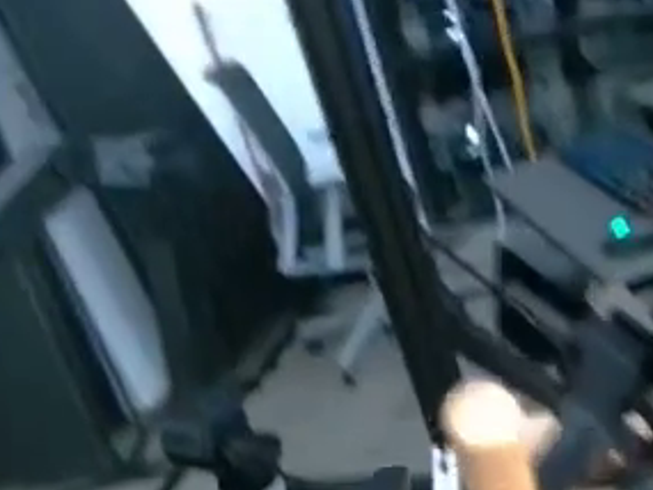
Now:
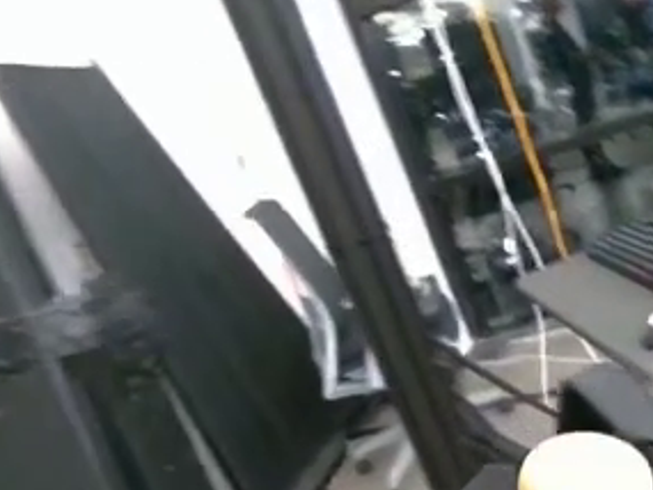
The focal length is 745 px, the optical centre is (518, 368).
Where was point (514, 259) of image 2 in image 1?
[479, 151]
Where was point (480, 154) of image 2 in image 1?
[453, 35]
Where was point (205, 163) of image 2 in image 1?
[162, 12]
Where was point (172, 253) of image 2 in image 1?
[126, 107]
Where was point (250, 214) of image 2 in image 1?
[210, 73]
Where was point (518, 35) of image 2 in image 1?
out of view
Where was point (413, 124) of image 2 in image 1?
out of view
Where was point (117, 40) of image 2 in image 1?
out of view
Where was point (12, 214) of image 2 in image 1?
out of view
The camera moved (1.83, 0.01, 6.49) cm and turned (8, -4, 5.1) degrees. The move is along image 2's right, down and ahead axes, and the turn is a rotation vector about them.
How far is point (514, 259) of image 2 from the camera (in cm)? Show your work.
Match in image 1: (479, 151)
Lens distortion: small
Corrected for the turn = (479, 151) rotated by (-8, 4, -5.1) degrees = (517, 262)
Parallax in x = 517 − 514 = 3 px, too small to triangulate
Depth by eye ≈ 379.3 cm
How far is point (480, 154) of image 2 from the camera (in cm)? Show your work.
Match in image 1: (453, 35)
Lens distortion: small
Corrected for the turn = (453, 35) rotated by (-8, 4, -5.1) degrees = (484, 159)
Parallax in y = 159 − 154 = 5 px, too small to triangulate
Depth by eye ≈ 362.7 cm
